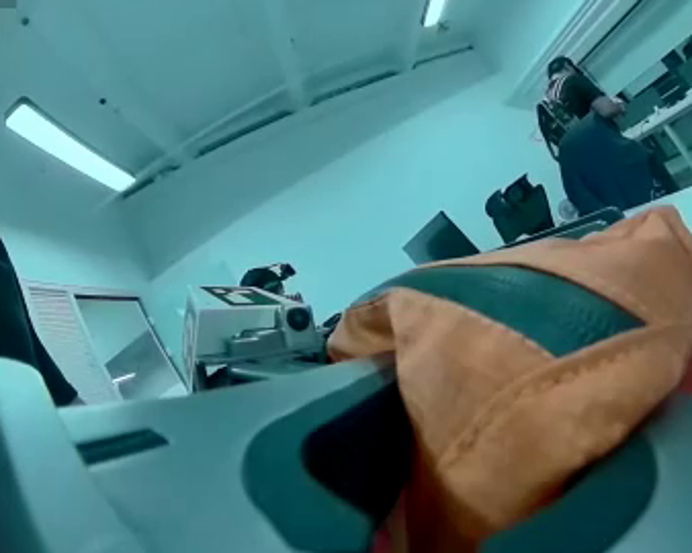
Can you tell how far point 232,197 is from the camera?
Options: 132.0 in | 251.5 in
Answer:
132.0 in
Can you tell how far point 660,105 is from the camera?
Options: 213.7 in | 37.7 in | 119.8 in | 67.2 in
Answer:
67.2 in
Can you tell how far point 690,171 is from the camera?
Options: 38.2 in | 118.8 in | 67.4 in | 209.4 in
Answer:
67.4 in
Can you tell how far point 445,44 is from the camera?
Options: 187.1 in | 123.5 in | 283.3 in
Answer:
123.5 in
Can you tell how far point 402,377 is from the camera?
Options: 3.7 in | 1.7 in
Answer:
3.7 in
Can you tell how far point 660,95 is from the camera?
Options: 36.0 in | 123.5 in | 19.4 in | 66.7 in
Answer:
66.7 in
